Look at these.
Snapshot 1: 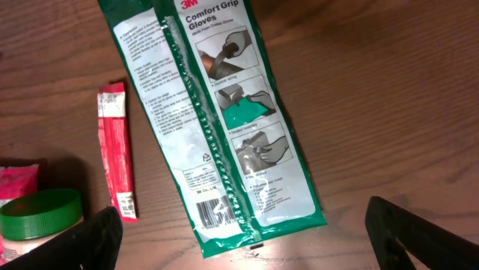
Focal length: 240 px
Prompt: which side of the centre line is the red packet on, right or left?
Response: left

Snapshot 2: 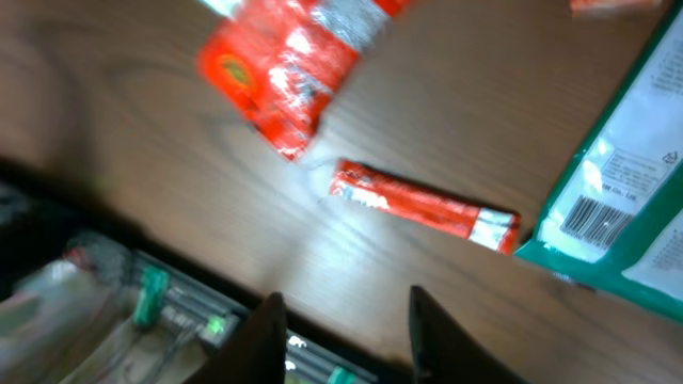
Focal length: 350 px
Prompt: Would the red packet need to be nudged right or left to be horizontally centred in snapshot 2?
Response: left

